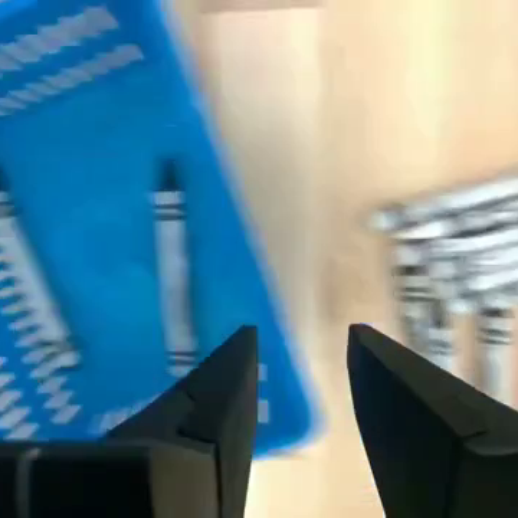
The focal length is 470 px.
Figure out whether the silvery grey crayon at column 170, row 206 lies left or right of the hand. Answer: left
